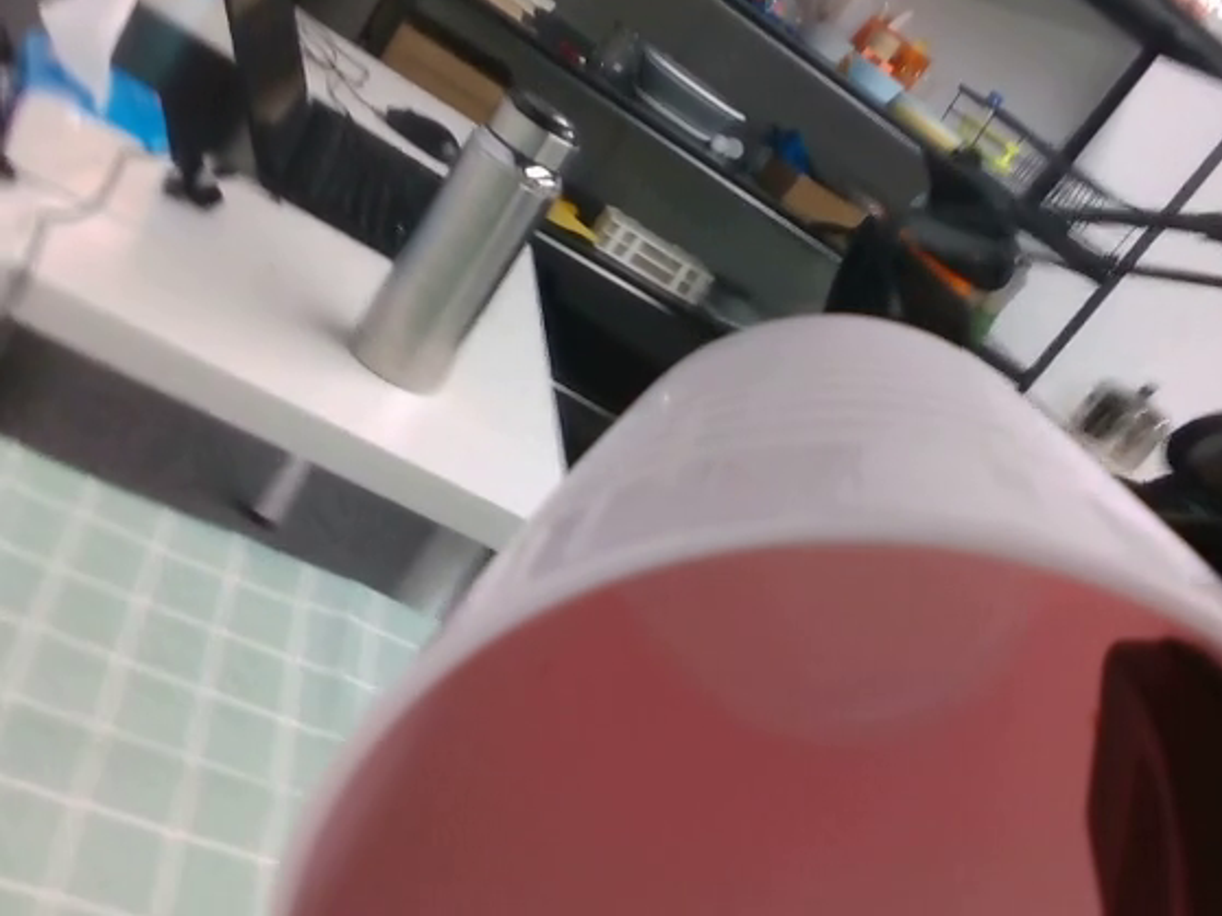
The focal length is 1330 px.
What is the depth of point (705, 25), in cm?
268.5
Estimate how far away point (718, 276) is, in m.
2.881
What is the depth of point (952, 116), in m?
2.875
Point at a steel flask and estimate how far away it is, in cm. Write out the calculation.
Position in the image: (464, 254)
Edges: (385, 381), (548, 106)
Size in the image = √((548 - 385)² + (381 - 106)²) = 320 px
True size ≈ 25.2 cm
Depth = focal length · true size / size in the image = 1330 · 25.2 / 320 = 104.7 cm
